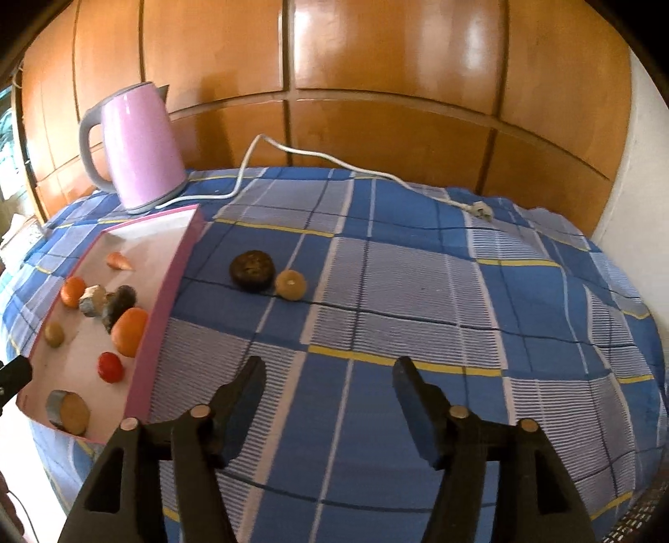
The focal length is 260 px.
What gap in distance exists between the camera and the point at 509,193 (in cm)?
40.1

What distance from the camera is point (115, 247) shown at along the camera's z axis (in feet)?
0.924

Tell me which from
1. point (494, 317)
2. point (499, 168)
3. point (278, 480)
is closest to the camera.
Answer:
point (278, 480)

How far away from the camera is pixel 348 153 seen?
16.99 inches

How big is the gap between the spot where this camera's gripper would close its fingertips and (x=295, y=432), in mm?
58

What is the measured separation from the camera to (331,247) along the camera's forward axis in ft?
0.927

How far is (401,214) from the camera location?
0.331m

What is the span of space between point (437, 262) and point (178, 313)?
27.2cm

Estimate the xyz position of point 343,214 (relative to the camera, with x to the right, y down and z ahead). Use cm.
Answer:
(2.0, -10.2, 33.3)

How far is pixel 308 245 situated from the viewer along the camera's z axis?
0.285 meters

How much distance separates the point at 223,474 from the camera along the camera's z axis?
117 mm

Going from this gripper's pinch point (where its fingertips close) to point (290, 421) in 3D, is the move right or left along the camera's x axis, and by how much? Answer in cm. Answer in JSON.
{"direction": "left", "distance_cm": 2.5}

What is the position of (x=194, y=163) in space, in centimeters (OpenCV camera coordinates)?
(-31.4, -29.8, 48.9)

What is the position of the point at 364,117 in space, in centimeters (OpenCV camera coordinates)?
(6.3, -30.8, 37.7)

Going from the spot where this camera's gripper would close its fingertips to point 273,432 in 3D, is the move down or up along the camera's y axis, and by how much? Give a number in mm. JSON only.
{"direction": "down", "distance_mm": 53}

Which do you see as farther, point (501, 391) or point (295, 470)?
point (501, 391)

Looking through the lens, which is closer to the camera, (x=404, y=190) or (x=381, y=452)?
(x=381, y=452)

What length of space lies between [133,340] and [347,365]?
0.537 ft

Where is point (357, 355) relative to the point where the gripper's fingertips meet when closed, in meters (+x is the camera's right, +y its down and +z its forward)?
(0.020, 0.012, 0.058)

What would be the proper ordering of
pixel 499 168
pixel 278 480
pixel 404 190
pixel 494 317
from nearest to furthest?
pixel 278 480, pixel 494 317, pixel 404 190, pixel 499 168

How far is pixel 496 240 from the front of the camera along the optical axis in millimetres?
271

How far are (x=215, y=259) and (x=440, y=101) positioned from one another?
43.6cm

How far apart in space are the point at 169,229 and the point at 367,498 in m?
0.370

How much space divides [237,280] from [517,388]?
0.864 feet

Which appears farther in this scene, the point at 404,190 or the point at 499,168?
the point at 499,168

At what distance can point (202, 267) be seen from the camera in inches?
9.96

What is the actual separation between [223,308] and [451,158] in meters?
0.451
